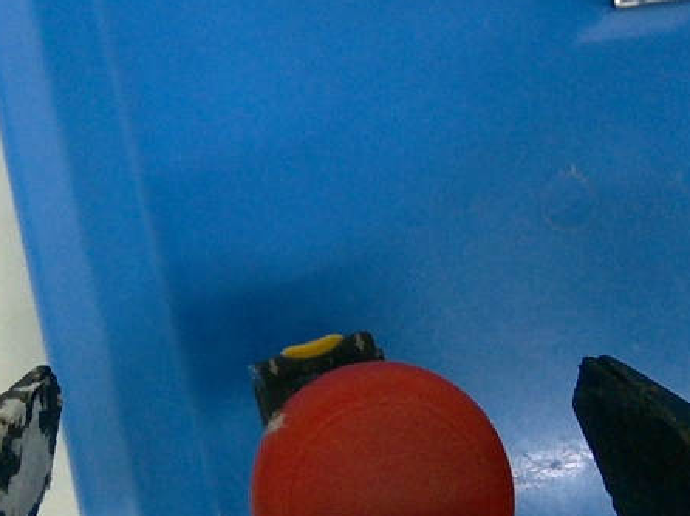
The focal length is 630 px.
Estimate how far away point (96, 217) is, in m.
0.146
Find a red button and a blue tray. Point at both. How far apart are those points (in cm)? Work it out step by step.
Red button: at (384, 484), depth ≈ 8.4 cm
Blue tray: at (314, 98), depth ≈ 16.6 cm
Gap in the image plane ≈ 7.1 cm
Depth gap = 16.6 − 8.4 = 8.2 cm
Straight-line distance = √(gap in the image plane² + depth gap²) = √(7.1² + 8.2²) = 10.8 cm
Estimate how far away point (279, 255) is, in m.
0.161
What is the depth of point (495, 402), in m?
0.158
